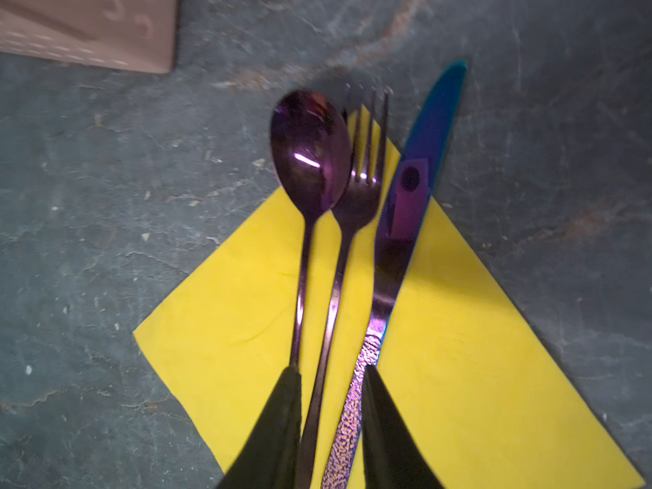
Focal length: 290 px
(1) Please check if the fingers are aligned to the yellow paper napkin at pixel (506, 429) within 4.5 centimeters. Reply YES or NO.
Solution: NO
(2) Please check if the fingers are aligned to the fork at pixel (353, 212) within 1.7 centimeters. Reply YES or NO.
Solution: NO
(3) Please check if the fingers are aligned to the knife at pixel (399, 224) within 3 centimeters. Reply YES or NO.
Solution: NO
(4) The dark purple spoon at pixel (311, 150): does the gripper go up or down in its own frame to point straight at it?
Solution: up
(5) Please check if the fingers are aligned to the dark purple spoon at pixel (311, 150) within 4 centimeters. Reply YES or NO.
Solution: NO
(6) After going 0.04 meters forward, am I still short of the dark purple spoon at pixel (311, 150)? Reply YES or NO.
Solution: YES
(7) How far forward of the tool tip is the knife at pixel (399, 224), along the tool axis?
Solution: approx. 59 millimeters
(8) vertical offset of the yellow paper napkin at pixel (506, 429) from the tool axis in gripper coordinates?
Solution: 57 millimeters down
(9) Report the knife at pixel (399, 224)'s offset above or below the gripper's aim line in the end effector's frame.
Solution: 26 millimeters up
